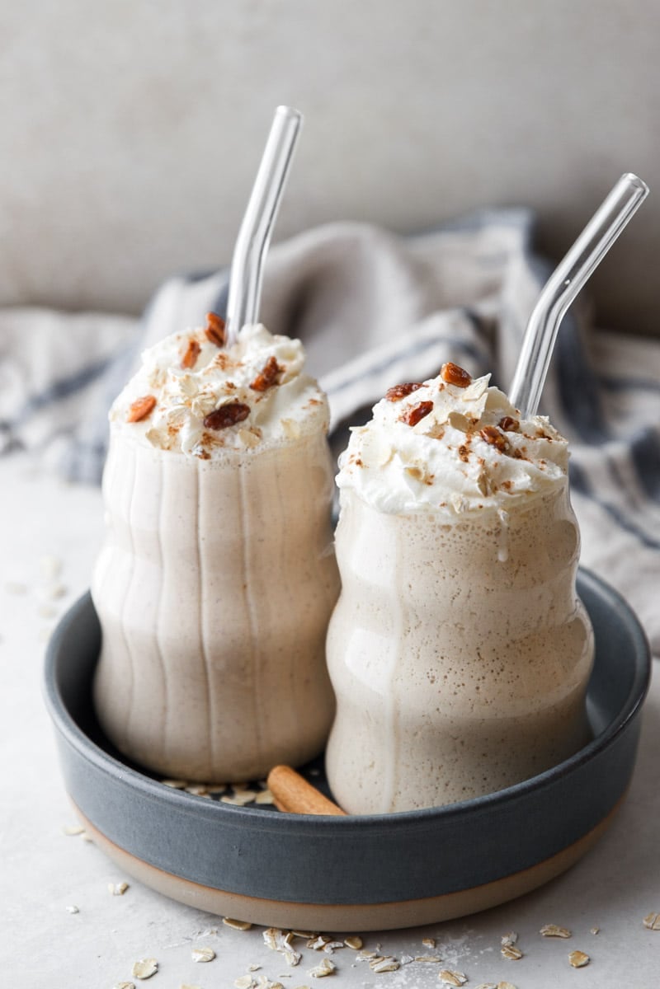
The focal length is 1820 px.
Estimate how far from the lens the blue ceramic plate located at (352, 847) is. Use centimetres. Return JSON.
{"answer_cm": 57.8}
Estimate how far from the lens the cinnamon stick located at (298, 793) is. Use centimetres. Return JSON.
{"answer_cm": 63.7}
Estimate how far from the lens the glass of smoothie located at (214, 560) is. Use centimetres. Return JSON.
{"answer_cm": 63.9}
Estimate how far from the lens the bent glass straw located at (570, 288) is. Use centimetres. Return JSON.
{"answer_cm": 61.2}
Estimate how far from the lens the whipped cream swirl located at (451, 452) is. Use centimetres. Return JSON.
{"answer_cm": 58.3}
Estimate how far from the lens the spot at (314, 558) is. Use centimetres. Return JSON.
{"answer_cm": 65.9}
